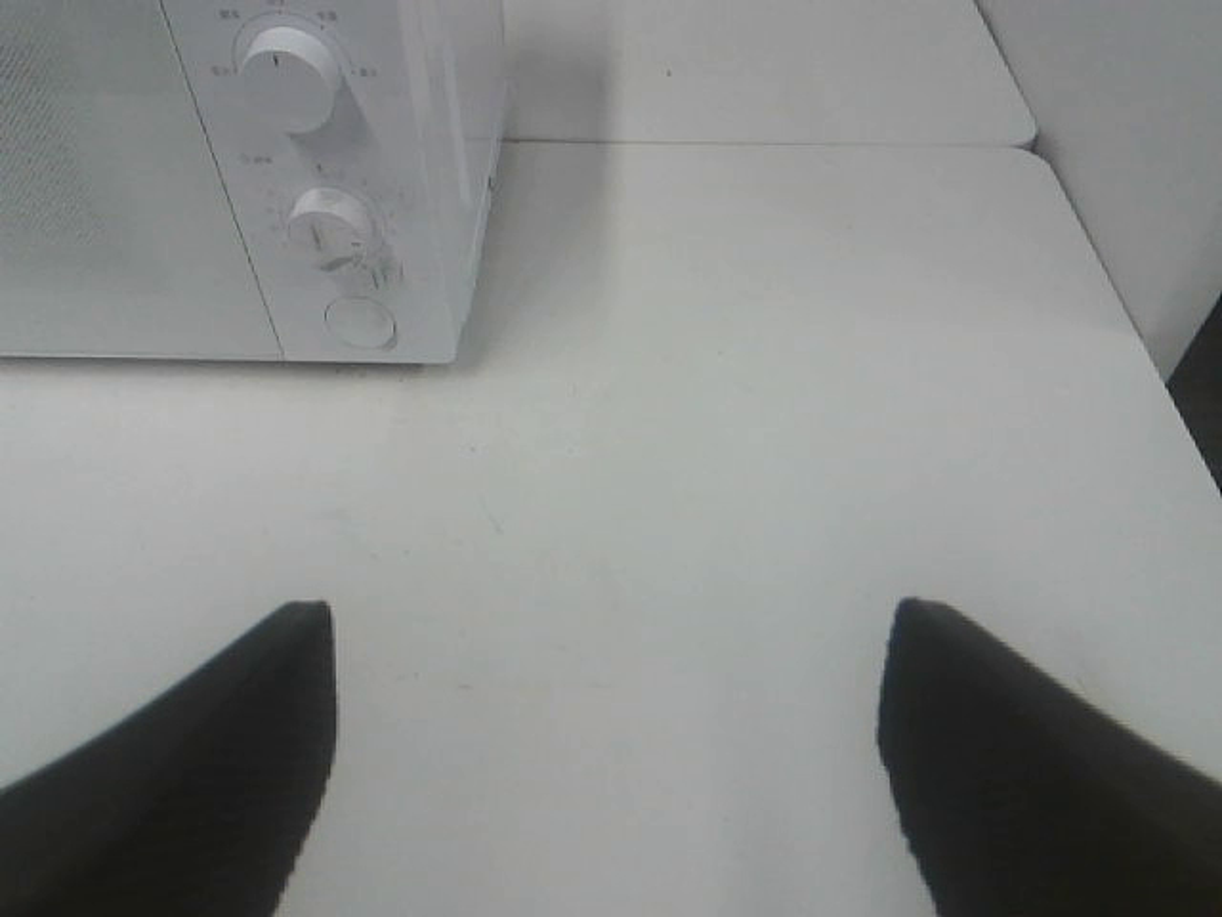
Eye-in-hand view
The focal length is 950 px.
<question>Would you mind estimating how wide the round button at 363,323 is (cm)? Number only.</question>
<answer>3.4</answer>
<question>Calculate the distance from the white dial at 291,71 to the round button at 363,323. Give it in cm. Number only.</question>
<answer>14.7</answer>
